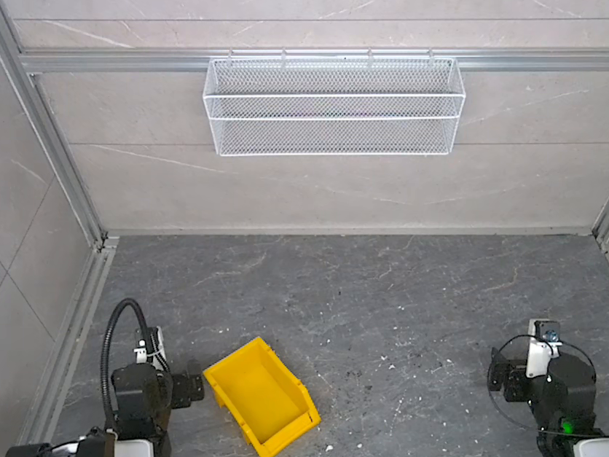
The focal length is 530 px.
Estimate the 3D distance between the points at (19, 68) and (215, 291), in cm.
53.4
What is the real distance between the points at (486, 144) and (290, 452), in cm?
71.1
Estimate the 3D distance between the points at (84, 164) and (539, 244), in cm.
102.2
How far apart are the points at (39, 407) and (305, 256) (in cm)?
60.8
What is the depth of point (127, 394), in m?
0.710
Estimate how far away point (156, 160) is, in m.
1.115
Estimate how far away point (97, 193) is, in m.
1.189
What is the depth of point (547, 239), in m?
1.236
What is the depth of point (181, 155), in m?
1.100
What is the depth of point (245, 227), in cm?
127.1
